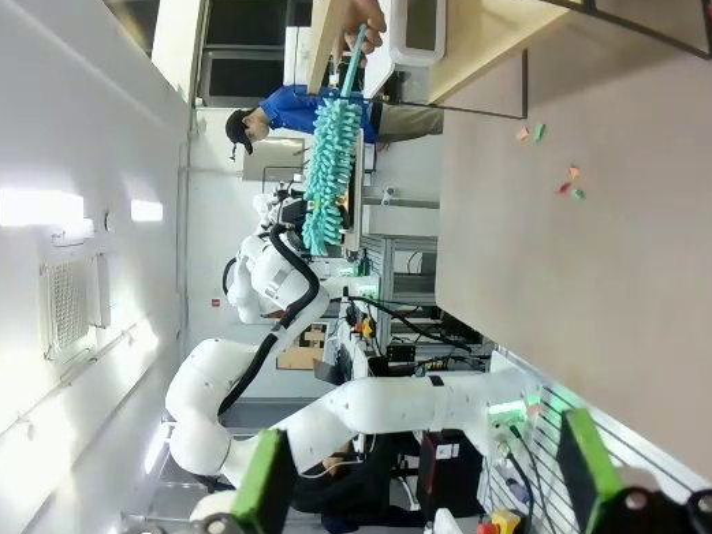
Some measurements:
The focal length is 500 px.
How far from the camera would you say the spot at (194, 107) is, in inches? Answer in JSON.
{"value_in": 209.7}
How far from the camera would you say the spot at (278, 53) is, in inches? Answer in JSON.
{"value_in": 210.7}
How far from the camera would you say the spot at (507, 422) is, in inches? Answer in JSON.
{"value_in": 35.7}
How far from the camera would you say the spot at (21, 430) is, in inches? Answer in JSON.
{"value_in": 87.2}
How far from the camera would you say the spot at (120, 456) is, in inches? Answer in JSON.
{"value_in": 149.3}
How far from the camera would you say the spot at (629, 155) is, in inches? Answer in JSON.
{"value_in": 19.0}
